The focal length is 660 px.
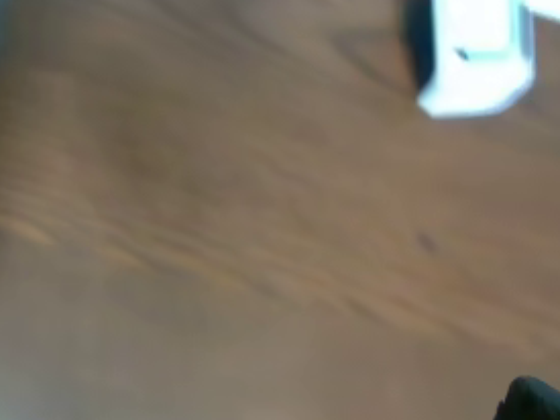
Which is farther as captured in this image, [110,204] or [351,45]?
[351,45]

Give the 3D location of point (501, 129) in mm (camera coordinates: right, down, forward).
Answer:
(213, -79, 664)

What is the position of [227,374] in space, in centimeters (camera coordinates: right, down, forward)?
(-4.3, 12.7, 51.9)

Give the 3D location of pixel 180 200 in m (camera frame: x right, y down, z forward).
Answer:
(-0.083, -0.008, 0.538)

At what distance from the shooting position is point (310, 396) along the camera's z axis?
53.8cm

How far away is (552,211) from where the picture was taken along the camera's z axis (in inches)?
25.99

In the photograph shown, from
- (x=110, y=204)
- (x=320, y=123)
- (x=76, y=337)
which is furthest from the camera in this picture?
(x=320, y=123)

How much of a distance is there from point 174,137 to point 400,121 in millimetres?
215

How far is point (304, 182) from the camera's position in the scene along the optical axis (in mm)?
580

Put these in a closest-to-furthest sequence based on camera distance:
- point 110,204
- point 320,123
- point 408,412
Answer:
point 110,204, point 408,412, point 320,123

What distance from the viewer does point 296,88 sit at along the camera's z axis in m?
0.598

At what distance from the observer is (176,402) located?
1.644 feet

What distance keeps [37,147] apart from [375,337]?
0.317 metres

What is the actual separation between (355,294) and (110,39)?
300mm

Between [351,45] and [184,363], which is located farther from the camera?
[351,45]

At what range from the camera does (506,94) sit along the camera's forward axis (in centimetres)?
62.1

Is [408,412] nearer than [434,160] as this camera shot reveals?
Yes

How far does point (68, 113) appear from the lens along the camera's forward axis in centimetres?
52.3

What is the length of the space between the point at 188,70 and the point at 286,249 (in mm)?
176

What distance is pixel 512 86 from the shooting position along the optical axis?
2.008 ft

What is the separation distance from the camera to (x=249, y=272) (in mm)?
544

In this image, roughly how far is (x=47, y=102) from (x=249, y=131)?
6.75 inches

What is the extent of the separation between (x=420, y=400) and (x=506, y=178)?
227 mm
